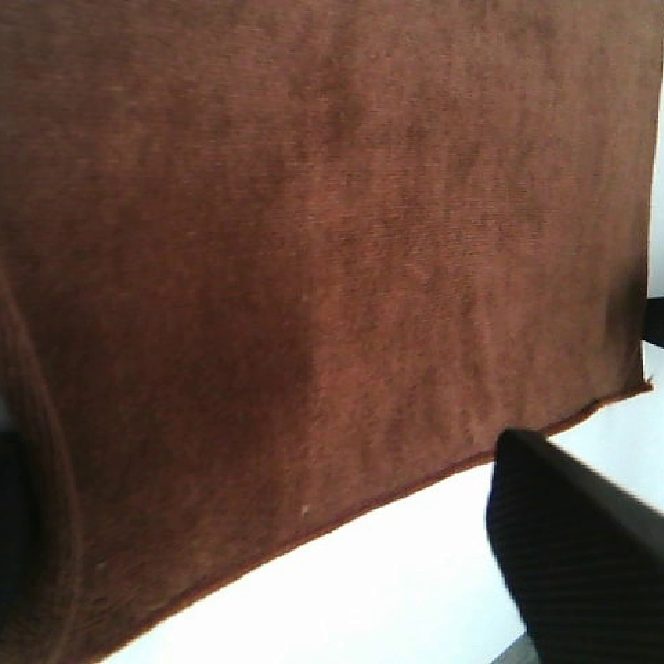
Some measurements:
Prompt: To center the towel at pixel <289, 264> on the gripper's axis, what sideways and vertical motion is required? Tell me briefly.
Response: Jog 0.3 inches to the right and 0.9 inches up.

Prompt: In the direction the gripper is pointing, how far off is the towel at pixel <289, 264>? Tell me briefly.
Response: 2.1 inches in the pointing direction.

